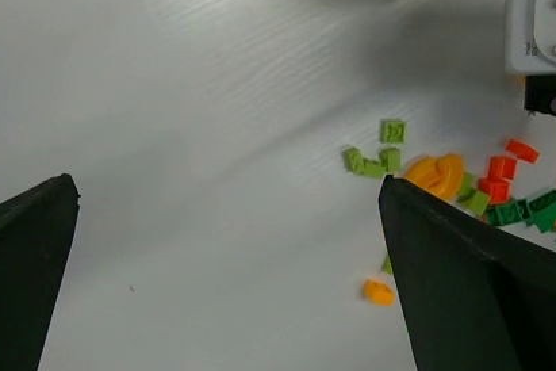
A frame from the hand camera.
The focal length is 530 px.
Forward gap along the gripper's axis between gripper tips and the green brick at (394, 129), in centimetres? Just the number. 15.1
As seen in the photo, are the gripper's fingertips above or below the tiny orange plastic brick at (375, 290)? above
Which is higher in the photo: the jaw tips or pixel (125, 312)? the jaw tips
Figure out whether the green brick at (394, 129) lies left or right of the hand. right
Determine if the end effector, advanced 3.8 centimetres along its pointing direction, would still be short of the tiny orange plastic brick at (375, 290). yes
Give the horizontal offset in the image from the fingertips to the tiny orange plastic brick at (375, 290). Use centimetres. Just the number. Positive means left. -9.8
